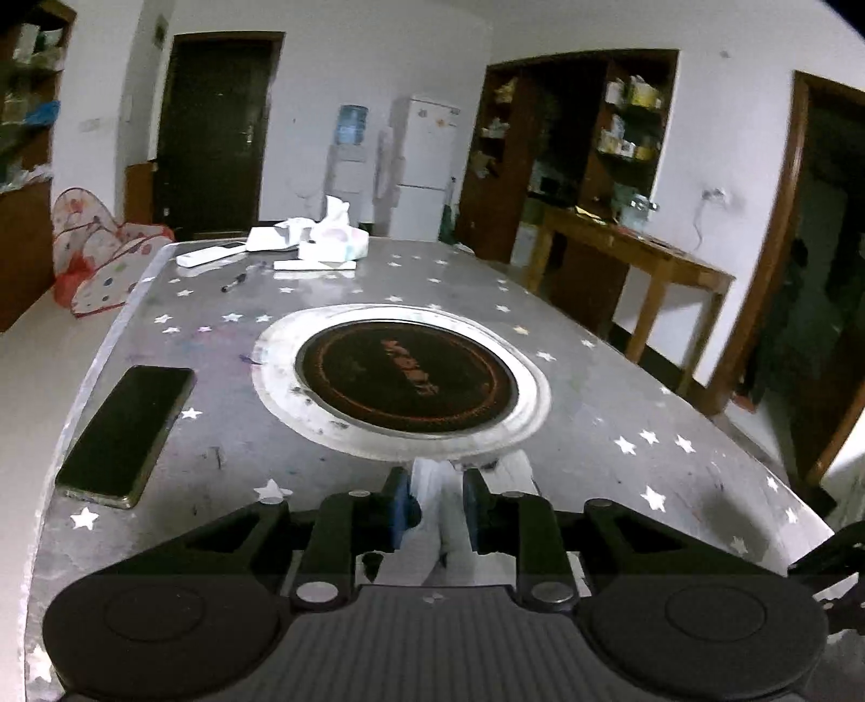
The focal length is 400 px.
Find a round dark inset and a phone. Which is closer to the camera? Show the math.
Round dark inset: at (404, 376), depth: about 41.2 cm
Phone: at (109, 464), depth: about 21.5 cm
Comparison: 21.5 < 41.2
Closer: phone
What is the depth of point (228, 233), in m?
3.29
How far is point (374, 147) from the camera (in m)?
3.33
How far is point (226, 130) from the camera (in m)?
2.80
